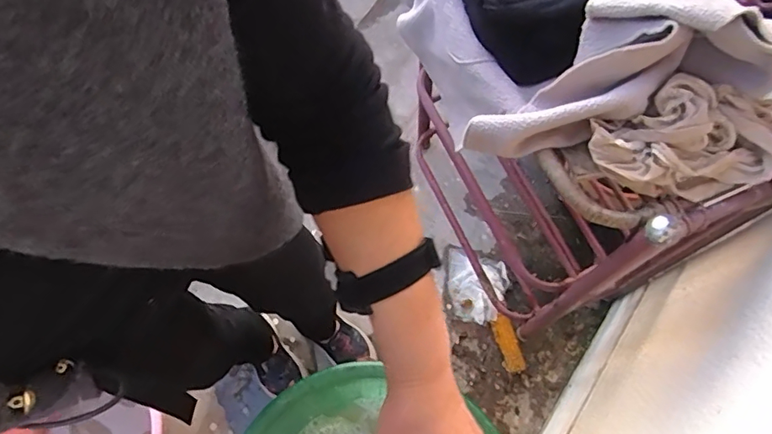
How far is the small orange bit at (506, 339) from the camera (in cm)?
115.1
